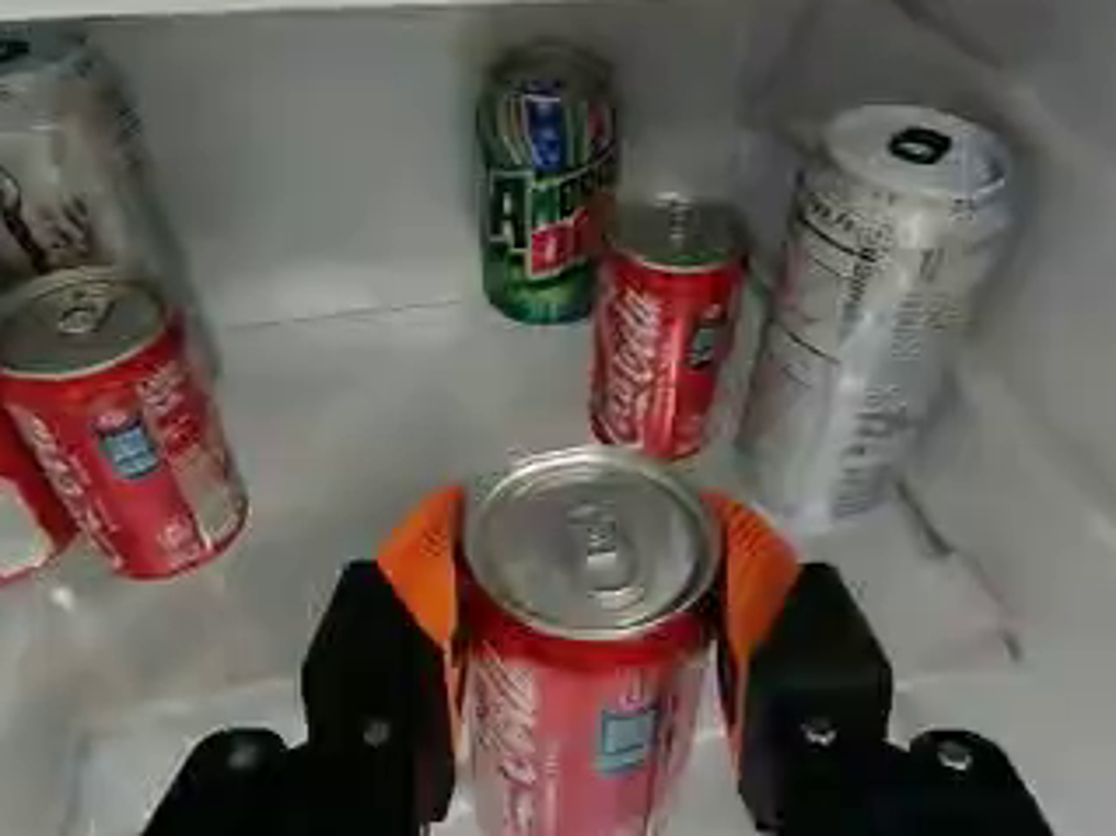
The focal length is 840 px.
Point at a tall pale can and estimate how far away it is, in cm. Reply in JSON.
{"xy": [872, 320], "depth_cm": 25.8}
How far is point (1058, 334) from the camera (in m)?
0.257
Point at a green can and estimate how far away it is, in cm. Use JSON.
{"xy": [551, 190], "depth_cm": 36.7}
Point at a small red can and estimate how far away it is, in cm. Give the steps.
Position in the image: (666, 337)
Opposite edges: (591, 312), (732, 337)
Size in the image = sqrt((732 - 591)^2 + (337 - 312)^2) = 143 px
True size: about 5.5 cm
Depth = focal length * true size / size in the image = 840 * 5.5 / 143 = 32.3 cm
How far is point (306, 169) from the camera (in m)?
0.394
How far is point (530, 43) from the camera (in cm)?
38.0
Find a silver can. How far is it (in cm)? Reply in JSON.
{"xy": [40, 159], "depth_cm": 26.9}
